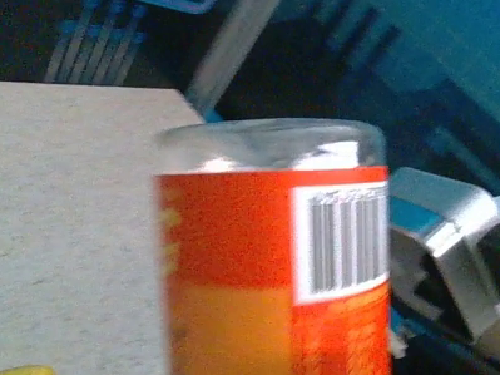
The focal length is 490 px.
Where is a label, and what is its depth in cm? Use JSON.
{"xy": [231, 228], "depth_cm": 9.8}
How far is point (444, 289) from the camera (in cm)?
12.9
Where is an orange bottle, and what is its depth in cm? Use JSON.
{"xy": [268, 329], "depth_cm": 9.9}
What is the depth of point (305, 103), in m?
0.780
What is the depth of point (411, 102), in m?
0.688
